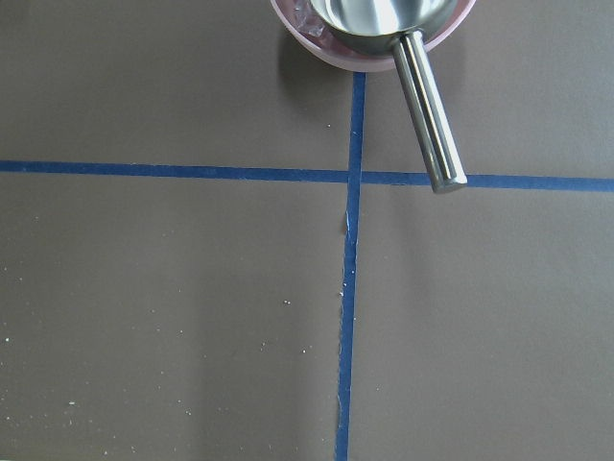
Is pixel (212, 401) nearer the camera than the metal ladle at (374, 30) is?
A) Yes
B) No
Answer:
B
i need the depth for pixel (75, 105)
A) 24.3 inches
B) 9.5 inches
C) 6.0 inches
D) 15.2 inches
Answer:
D
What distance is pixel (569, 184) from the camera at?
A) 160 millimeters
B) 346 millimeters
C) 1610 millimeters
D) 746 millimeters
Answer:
B
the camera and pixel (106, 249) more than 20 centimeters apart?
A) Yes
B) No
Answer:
A
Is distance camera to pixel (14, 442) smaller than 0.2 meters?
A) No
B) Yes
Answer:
A
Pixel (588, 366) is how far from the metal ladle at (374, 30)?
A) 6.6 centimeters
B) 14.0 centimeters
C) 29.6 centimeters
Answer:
C
